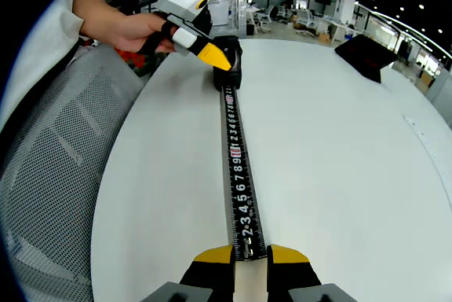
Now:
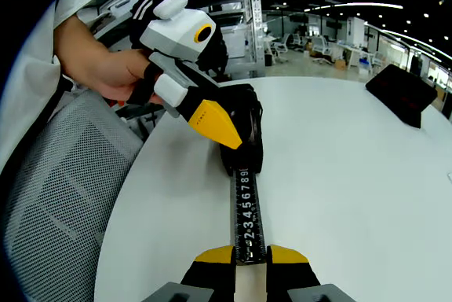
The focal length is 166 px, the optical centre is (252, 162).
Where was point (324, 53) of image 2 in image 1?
[308, 26]
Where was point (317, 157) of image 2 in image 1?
[281, 86]
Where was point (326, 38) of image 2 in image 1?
[312, 12]
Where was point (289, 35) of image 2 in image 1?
[274, 7]
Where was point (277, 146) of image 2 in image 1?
[252, 79]
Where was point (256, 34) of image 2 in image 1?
[240, 4]
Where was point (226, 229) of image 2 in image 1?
[215, 120]
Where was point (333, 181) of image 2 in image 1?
[292, 98]
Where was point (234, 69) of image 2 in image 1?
[217, 35]
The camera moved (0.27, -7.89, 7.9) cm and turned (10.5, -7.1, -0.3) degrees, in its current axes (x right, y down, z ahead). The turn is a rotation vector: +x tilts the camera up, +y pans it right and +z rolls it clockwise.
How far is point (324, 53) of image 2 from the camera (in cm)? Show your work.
Match in image 1: (308, 26)
Lens distortion: too large to triangulate
Estimated depth ≈ 349.7 cm
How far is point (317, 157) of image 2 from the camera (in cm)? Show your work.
Match in image 1: (281, 86)
Lens distortion: too large to triangulate
Estimated depth ≈ 20.6 cm
